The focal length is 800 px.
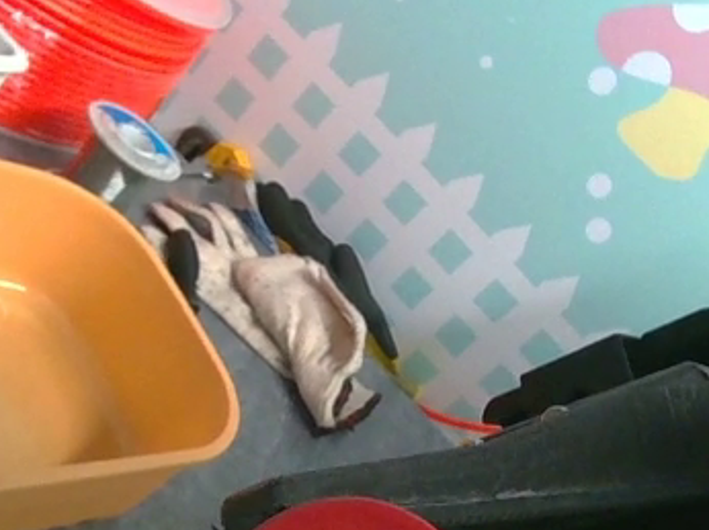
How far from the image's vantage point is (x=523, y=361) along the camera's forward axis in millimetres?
699

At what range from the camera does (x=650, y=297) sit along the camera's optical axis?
0.66 meters

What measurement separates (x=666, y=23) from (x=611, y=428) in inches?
22.76

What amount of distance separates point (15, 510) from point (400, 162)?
48.9 cm

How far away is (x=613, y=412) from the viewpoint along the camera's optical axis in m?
0.12

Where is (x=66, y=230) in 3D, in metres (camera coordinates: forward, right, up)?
(0.406, -0.143, 0.017)

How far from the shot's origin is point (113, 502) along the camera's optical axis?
12.93 inches

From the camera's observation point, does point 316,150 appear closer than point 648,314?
No

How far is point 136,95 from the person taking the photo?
21.99 inches

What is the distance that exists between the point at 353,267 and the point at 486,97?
181mm

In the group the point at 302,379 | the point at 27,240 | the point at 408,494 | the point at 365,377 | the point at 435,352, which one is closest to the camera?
the point at 408,494

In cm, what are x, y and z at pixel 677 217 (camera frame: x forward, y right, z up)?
(64.2, 26.0, 3.8)

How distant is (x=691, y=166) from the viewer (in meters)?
0.63

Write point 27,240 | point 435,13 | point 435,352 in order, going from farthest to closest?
point 435,352
point 435,13
point 27,240

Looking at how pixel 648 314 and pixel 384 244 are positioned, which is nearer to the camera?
pixel 648 314

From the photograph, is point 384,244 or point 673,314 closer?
point 673,314

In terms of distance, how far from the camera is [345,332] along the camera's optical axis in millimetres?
544

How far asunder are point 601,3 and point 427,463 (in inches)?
23.57

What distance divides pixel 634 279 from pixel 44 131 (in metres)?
0.46

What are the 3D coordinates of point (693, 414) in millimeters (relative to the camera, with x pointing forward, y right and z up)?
(124, 54, -24)

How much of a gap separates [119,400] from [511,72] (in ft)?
1.41

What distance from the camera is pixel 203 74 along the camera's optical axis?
0.74 metres

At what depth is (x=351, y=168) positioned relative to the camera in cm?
72.0
